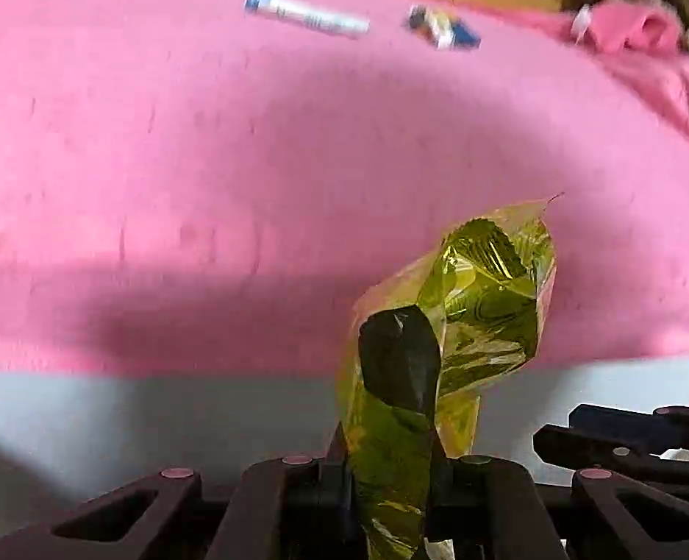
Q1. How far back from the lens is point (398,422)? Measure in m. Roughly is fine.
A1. about 0.10 m

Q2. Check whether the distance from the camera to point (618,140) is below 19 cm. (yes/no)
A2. no

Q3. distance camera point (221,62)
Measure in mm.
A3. about 365 mm

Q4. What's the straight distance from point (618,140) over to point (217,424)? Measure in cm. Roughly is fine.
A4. about 41 cm

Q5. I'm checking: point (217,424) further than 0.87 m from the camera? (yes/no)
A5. no

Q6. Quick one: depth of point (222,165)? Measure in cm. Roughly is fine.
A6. about 26 cm

